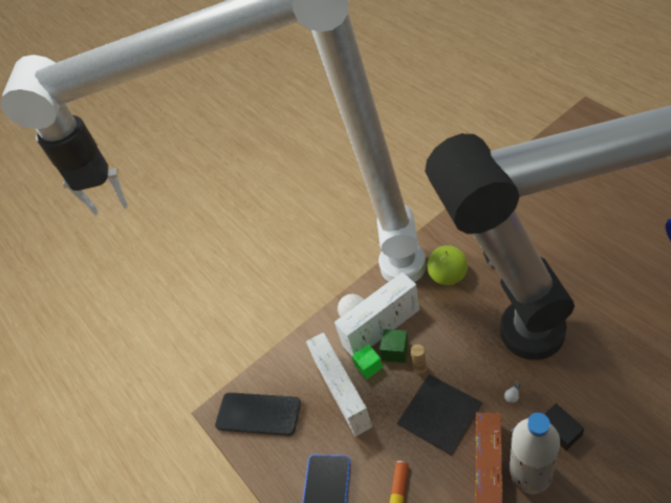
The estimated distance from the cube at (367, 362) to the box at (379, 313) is 0.09 m.
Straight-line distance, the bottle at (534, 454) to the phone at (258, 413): 0.51 m.
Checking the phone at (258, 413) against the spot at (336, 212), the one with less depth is the phone at (258, 413).
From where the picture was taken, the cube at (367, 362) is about 1.19 m away.
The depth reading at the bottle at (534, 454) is 0.92 m.
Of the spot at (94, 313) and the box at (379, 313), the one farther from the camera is the spot at (94, 313).
